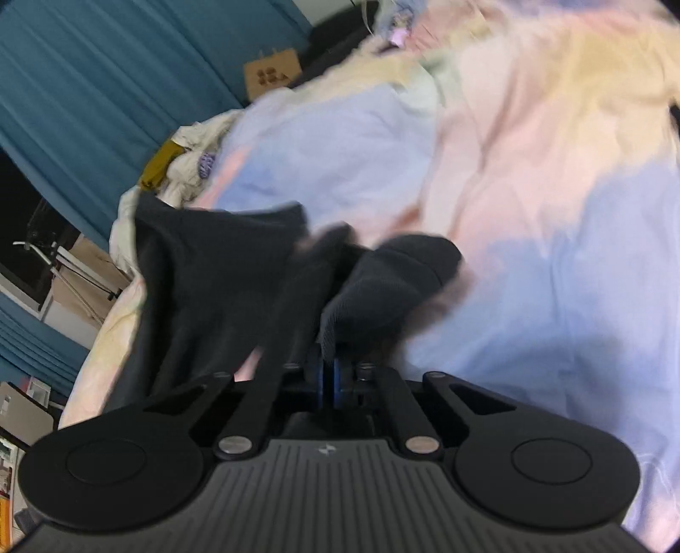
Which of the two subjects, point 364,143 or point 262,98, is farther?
point 262,98

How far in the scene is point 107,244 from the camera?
1.418 meters

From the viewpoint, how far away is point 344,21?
47.67 inches

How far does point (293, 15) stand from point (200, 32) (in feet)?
1.951

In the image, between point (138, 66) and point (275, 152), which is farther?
point (138, 66)

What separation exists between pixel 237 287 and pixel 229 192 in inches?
6.53

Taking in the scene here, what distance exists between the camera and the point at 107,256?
144.6cm

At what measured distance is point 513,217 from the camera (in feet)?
0.783

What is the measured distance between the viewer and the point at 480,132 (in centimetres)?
27.5

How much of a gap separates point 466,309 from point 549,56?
336 millimetres

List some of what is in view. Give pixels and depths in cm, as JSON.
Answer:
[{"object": "pastel bedspread", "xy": [532, 238], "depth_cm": 21.9}]

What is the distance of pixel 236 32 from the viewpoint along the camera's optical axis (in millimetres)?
1345

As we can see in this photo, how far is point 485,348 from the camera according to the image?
193 mm

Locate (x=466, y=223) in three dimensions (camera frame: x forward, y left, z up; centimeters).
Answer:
(26.0, -12.1, 4.5)

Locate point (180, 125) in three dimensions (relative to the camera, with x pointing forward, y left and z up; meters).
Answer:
(1.442, 0.816, 0.815)

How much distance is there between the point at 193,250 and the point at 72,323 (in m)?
1.888

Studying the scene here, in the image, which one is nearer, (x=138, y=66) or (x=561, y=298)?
(x=561, y=298)

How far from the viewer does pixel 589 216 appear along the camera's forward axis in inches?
7.37
